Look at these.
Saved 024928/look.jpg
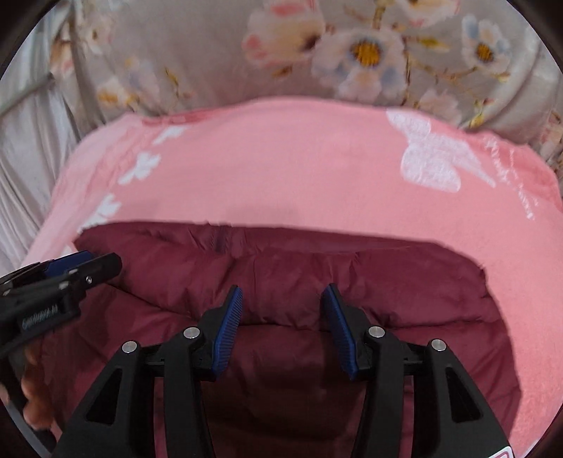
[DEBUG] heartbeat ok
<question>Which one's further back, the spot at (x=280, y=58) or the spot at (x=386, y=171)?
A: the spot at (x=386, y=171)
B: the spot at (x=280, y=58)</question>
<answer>B</answer>
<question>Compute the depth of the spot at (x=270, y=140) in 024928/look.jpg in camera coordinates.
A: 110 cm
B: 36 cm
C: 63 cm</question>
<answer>B</answer>
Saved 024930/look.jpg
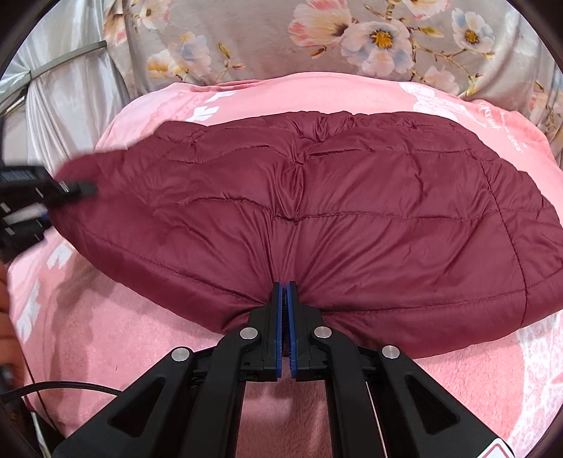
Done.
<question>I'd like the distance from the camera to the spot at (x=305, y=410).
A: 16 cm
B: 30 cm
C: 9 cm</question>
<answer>C</answer>
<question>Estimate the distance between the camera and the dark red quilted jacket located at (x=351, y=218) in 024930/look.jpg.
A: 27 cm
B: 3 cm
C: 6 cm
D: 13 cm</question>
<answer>D</answer>
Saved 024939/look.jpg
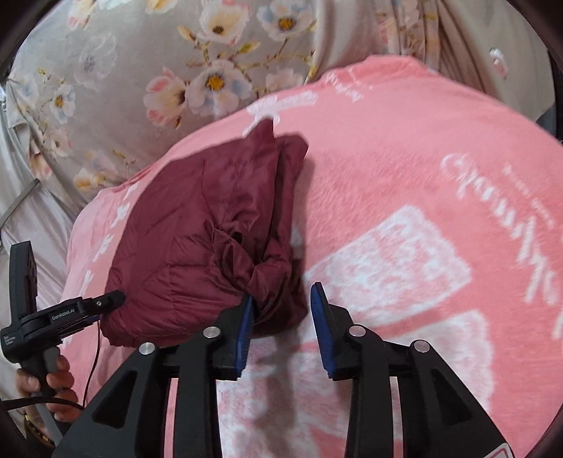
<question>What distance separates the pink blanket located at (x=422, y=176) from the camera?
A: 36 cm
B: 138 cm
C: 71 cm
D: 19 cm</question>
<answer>D</answer>
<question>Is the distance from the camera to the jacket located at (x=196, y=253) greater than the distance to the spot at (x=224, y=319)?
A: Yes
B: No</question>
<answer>A</answer>
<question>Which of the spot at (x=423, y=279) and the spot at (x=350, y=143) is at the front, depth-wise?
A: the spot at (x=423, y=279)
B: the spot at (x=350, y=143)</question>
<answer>A</answer>
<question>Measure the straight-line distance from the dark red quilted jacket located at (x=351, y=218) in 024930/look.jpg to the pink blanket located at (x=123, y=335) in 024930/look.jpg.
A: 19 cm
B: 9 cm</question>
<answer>A</answer>
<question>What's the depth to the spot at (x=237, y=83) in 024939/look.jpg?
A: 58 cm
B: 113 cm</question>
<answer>A</answer>
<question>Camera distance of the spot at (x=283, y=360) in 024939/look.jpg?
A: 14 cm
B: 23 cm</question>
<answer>A</answer>
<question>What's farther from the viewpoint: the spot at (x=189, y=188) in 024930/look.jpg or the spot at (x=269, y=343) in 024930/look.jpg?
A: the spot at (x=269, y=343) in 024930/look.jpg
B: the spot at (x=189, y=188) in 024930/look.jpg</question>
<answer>B</answer>
